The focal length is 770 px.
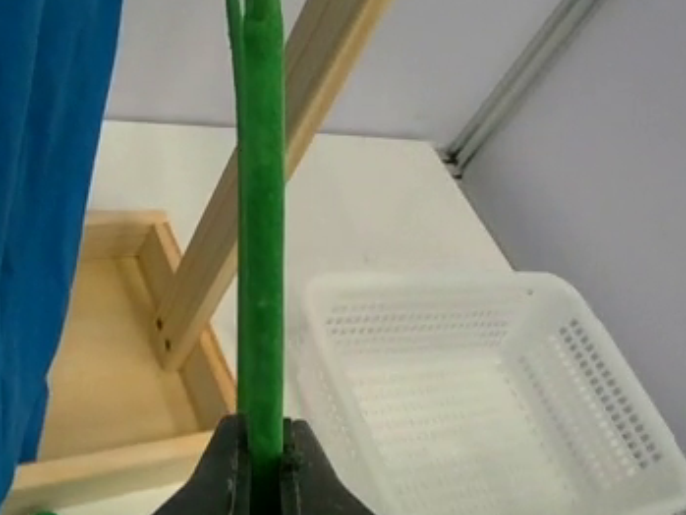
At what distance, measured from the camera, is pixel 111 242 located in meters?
0.664

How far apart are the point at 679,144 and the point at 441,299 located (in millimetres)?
366

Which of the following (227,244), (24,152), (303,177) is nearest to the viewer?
(24,152)

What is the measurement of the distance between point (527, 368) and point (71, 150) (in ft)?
1.855

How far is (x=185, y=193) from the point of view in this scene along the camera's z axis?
78.6 cm

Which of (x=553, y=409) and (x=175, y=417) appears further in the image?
(x=553, y=409)

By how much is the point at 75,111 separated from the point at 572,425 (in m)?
0.589

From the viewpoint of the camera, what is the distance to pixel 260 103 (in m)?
0.113

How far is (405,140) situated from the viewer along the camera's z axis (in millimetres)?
1063

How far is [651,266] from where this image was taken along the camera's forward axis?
3.033 ft

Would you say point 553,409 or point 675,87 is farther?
point 675,87

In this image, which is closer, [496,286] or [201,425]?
[201,425]

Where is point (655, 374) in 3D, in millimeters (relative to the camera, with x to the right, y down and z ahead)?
(366, 139, 918)

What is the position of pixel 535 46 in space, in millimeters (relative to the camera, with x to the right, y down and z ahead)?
(245, -269, 1034)

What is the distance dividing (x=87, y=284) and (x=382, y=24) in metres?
0.457

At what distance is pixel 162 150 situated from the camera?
0.813 meters

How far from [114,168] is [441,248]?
396 millimetres

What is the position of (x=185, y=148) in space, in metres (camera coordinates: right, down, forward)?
(-0.171, -0.117, 0.833)

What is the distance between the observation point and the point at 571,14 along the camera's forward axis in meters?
0.995

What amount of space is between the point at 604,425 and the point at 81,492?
51.4cm

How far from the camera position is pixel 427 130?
1093mm

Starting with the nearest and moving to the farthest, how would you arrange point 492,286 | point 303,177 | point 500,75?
point 492,286
point 303,177
point 500,75

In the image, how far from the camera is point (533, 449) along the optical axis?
0.783 metres
